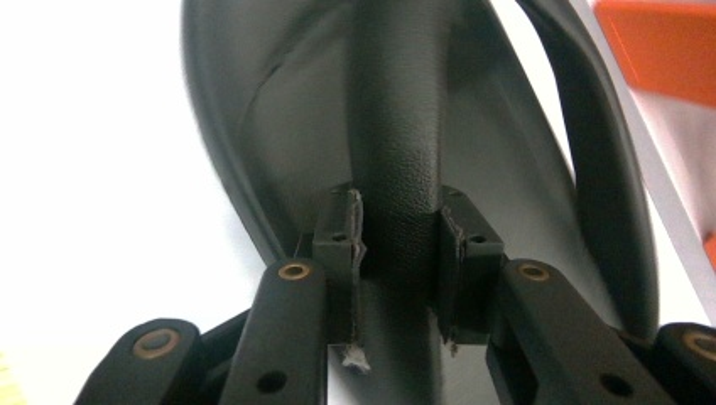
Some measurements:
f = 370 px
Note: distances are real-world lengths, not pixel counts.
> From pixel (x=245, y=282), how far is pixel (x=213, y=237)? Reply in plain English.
The 3D distance between pixel (x=245, y=282) and pixel (x=213, y=237) comes to 2.1 centimetres.
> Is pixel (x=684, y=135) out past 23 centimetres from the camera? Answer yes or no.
no
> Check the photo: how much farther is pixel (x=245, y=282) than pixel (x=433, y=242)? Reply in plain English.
Relative to the camera, pixel (x=245, y=282) is deeper than pixel (x=433, y=242) by 4.6 centimetres.
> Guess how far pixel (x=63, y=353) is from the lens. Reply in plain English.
The estimated depth of pixel (x=63, y=353) from the camera is 12.9 centimetres.
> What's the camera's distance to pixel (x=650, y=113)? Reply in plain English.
The camera is separated from pixel (x=650, y=113) by 15.0 centimetres.
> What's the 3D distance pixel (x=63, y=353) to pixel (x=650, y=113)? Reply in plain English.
The distance of pixel (x=63, y=353) from pixel (x=650, y=113) is about 24.4 centimetres.
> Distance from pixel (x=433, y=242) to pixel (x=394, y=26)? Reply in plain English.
The real-world distance between pixel (x=394, y=26) and pixel (x=433, y=242) is approximately 5.5 centimetres.
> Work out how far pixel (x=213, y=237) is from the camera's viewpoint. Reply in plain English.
The depth of pixel (x=213, y=237) is 13.8 centimetres.
